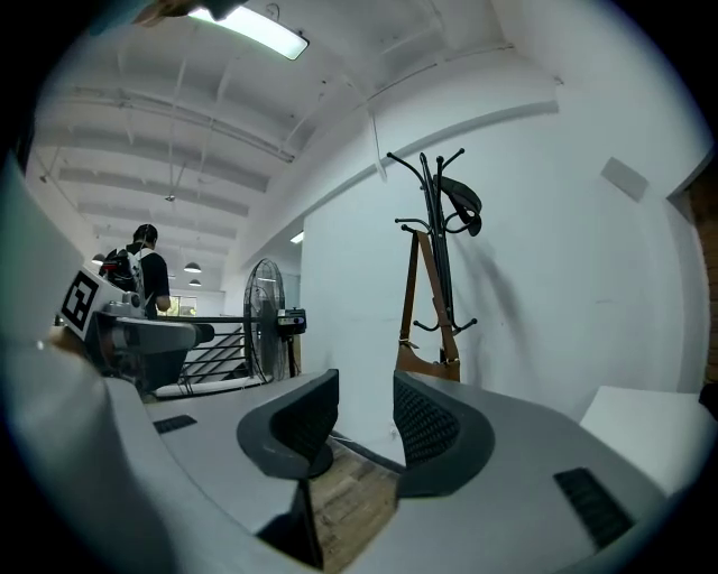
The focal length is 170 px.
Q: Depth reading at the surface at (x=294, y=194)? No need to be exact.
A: 2018 mm
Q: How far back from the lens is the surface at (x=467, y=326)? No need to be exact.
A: 528 mm
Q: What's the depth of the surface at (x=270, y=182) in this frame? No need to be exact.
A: 3007 mm
